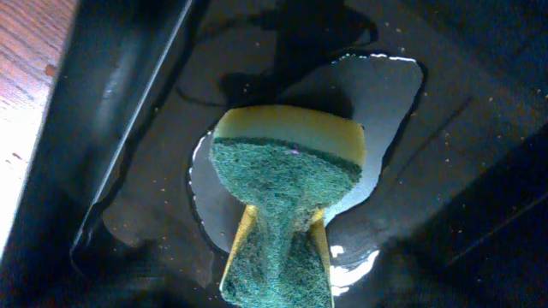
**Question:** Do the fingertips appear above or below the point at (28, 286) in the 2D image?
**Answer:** The fingertips appear above the point at (28, 286) in the 2D image.

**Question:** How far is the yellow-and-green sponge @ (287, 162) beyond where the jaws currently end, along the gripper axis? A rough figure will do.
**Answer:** That'd be 1 cm.

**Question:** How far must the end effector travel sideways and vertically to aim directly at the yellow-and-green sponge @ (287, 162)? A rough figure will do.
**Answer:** 0 cm to the right and 3 cm up in the gripper's frame.

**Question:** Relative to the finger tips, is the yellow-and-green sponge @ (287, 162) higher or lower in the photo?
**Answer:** In the photo, the yellow-and-green sponge @ (287, 162) appears higher than the finger tips.

